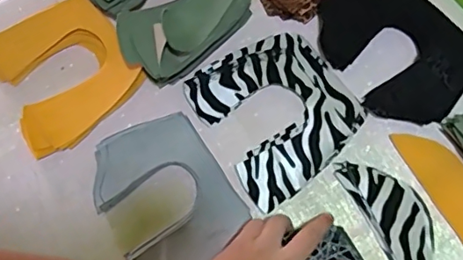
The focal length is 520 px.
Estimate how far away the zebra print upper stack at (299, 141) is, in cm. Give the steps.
Edge pixels: (231, 52), (313, 178)
Physical size ≈ 15.5 cm
Apparent size = √((313 − 231)² + (178 − 52)²) = 150 px
Distance from the camera = focal length × physical size / apparent size = 520 × 15.5 / 150 = 53.7 cm
